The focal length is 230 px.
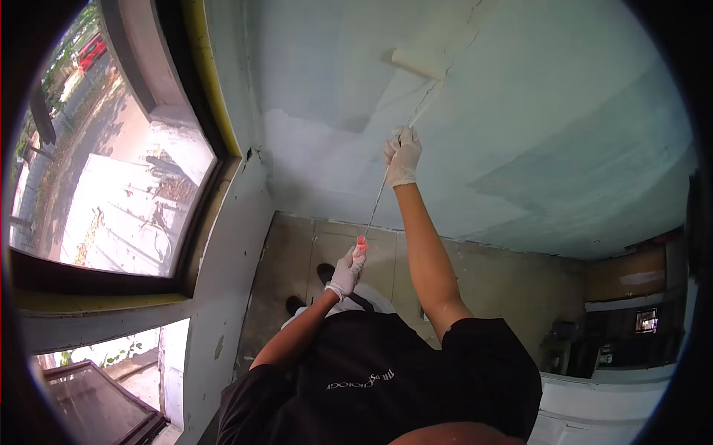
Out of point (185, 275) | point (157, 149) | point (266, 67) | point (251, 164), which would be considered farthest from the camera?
point (157, 149)

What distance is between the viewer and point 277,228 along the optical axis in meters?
1.452

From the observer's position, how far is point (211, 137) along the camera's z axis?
52.4 centimetres

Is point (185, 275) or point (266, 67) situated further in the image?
point (185, 275)

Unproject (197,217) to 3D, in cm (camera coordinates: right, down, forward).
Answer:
(-50.1, -3.1, 59.2)

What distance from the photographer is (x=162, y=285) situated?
0.460 meters

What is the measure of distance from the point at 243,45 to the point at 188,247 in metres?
0.584

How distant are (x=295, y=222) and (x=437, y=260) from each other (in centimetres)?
122.3

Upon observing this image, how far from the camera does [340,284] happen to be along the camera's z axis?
540mm

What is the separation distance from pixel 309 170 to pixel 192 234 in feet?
1.763

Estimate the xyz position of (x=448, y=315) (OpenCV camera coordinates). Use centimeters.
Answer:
(15.6, 15.0, 34.7)

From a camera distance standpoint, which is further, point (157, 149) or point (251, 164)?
point (157, 149)

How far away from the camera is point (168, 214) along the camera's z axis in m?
1.467

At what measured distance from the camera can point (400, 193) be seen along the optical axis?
458mm

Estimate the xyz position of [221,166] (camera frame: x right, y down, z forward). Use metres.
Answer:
(-0.453, -0.203, 0.654)

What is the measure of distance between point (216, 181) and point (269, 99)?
1.070 ft

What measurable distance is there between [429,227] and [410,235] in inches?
1.65

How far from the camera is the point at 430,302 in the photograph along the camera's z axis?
41.2 cm

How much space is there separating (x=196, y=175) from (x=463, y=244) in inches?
84.62

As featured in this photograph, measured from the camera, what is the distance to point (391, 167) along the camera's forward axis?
45.1 cm

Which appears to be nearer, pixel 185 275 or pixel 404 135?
pixel 404 135

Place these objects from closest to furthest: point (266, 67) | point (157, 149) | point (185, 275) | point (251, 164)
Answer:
point (266, 67) → point (185, 275) → point (251, 164) → point (157, 149)

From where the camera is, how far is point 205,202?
0.618 metres
